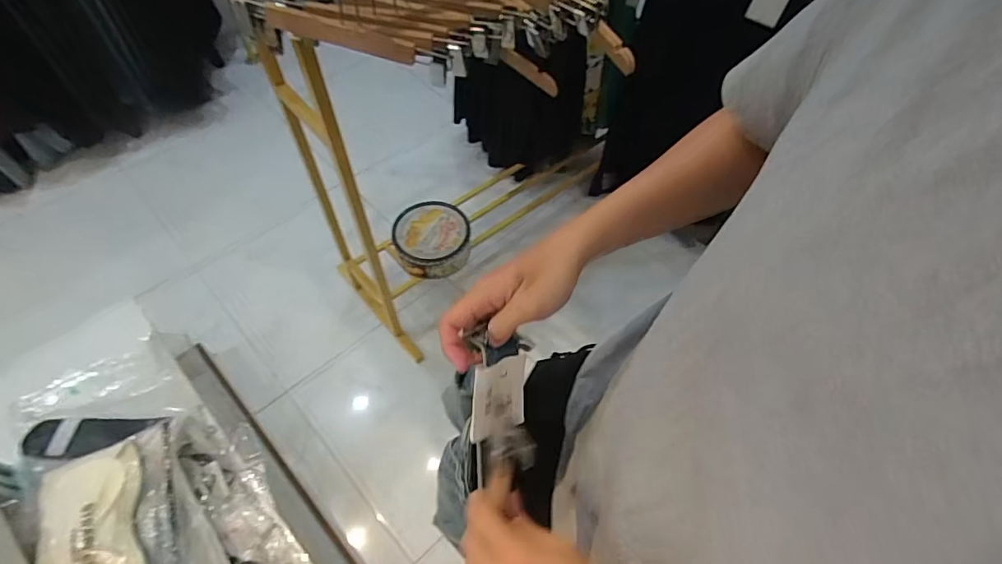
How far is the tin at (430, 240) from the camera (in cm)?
148.9
